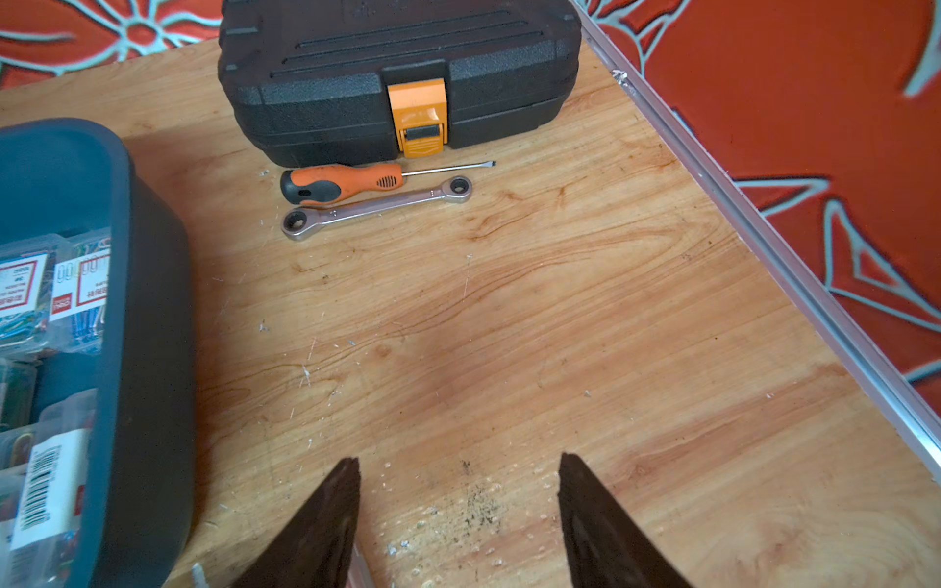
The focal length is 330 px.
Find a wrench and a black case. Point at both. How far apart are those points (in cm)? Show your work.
Wrench: at (305, 221), depth ≈ 23.4 cm
Black case: at (311, 60), depth ≈ 20.8 cm
Gap in the image plane ≈ 9.2 cm
Depth gap = 23.4 − 20.8 = 2.6 cm
Distance = √(gap in the image plane² + depth gap²) = √(9.2² + 2.6²) = 9.6 cm
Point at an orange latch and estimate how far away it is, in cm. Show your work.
Pixel: (419, 99)
Edges: (415, 82), (425, 155)
Span in the image = √((425 − 415)² + (155 − 82)²) = 74 px
Actual span ≈ 4.9 cm
Depth = focal length × actual span / span in the image = 330 × 4.9 / 74 = 21.9 cm
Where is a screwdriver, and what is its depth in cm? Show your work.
Pixel: (321, 184)
Edges: (282, 190), (493, 165)
Span in the image = √((493 − 282)² + (190 − 165)²) = 212 px
Actual span ≈ 15.6 cm
Depth = focal length × actual span / span in the image = 330 × 15.6 / 212 = 24.3 cm
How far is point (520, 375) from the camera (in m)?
0.202
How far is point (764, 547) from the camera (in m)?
0.169
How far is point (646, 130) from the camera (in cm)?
27.8
